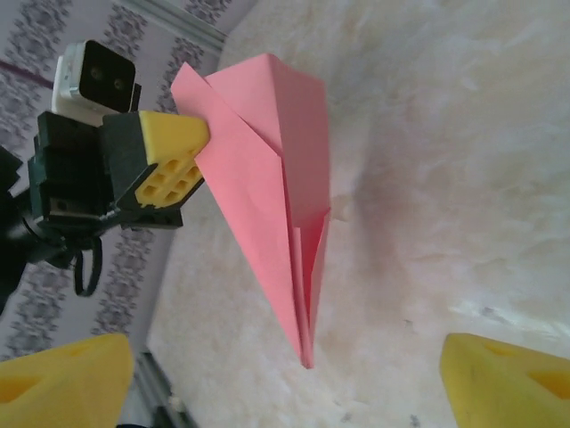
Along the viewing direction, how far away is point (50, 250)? 253 mm.
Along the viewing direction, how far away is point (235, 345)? 403 mm.
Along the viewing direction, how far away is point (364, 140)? 307 mm.
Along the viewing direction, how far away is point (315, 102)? 220 mm.
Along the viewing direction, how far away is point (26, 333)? 620 mm.
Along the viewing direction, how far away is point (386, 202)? 269 mm.
